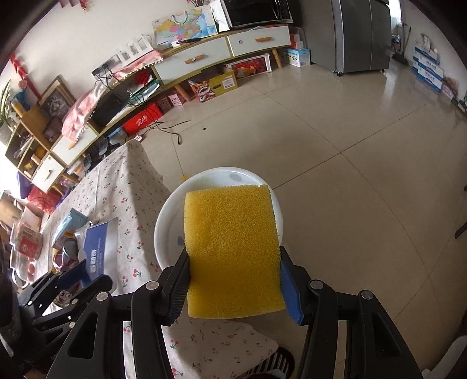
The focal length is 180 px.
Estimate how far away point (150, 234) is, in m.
0.267
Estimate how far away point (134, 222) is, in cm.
26.5
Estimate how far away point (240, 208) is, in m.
0.115
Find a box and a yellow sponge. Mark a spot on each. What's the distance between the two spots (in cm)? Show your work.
Box: at (210, 84), depth ≈ 92.0 cm
Yellow sponge: at (231, 233), depth ≈ 10.8 cm
Difference across the image ≈ 77.4 cm
Depth difference = 92.0 - 10.8 = 81.2 cm
Total distance = √(difference across the image² + depth difference²) = √(77.4² + 81.2²) = 112.2 cm
